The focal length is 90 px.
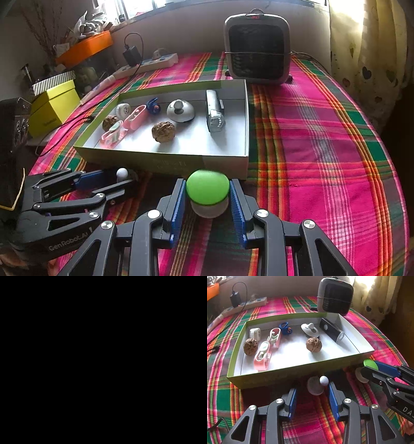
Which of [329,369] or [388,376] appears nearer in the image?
[388,376]

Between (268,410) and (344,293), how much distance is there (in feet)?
1.087

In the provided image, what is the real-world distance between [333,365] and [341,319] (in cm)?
15.5

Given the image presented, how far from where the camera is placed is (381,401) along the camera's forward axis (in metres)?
0.119

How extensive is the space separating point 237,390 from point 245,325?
0.141 meters

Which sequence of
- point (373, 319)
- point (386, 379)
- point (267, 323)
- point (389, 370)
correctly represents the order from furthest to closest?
point (373, 319)
point (267, 323)
point (389, 370)
point (386, 379)

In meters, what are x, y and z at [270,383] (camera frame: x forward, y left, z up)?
(0.117, 0.055, -0.033)

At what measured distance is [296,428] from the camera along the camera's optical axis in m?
0.091

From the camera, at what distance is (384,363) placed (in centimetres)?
12.4

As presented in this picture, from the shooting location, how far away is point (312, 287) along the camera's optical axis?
0.451m

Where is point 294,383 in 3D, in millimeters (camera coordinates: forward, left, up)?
(112, 20, -29)

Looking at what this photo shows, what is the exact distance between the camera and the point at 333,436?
0.087m

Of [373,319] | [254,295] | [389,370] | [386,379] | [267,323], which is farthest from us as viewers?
[373,319]

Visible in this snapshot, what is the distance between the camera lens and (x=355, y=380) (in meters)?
0.144

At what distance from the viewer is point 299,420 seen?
0.098 metres

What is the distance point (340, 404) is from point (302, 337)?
15.6 centimetres

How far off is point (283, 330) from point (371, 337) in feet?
0.864

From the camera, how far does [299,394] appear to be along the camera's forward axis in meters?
0.121

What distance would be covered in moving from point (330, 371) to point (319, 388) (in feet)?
0.138

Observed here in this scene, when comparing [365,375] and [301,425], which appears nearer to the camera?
[301,425]

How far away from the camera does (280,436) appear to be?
42 mm

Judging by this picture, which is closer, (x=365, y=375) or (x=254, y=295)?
(x=365, y=375)

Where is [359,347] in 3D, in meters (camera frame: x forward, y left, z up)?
(0.182, -0.109, 0.028)
